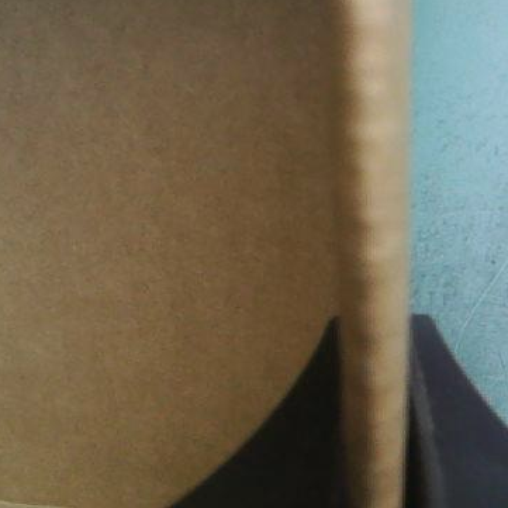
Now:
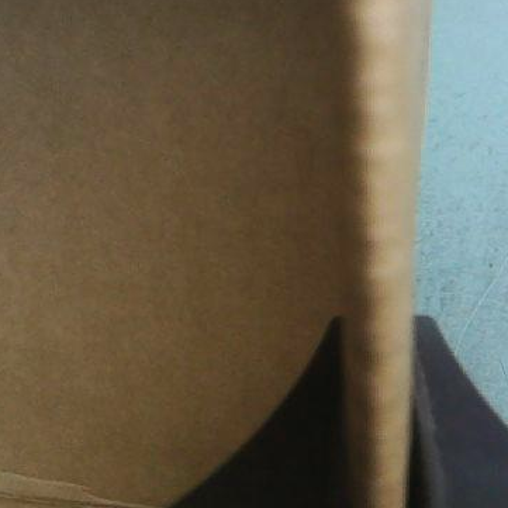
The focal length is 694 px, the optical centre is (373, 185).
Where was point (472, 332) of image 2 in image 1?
[472, 327]
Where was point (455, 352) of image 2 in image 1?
[455, 346]
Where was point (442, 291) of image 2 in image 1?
[445, 287]
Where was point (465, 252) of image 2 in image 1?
[467, 250]
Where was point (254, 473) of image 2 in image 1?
on the gripper
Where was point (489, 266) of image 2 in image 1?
[490, 263]
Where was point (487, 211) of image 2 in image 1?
[491, 210]
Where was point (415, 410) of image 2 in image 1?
on the gripper
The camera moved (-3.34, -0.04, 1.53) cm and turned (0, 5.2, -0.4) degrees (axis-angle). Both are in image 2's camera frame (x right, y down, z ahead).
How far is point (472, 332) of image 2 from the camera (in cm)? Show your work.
In image 1: (472, 327)
Lens distortion: small
Without the rotation = (472, 327) rotated by (0, -5.2, 0.4) degrees = (407, 326)
Shift in x = 407 − 472 = -65 px
Pixels from centre = 407 − 373 = 34 px
Depth = (focal length × move right − pixels from centre × move ahead) ÷ shift = (694 × (-3.34) − 34 × 1.53) ÷ (-65) = (-2317.96 − 52.02) ÷ (-65) = -2369.98 ÷ (-65) = 36.5 cm
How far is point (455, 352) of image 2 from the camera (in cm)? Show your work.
In image 1: (455, 346)
Lens distortion: small
Without the rotation = (455, 346) rotated by (0, -5.2, 0.4) degrees = (391, 345)
Shift in x = 391 − 455 = -64 px
Pixels from centre = 391 − 373 = 18 px
Depth = (focal length × move right − pixels from centre × move ahead) ÷ shift = (694 × (-3.34) − 18 × 1.53) ÷ (-64) = (-2317.96 − 27.54) ÷ (-64) = -2345.5 ÷ (-64) = 36.6 cm
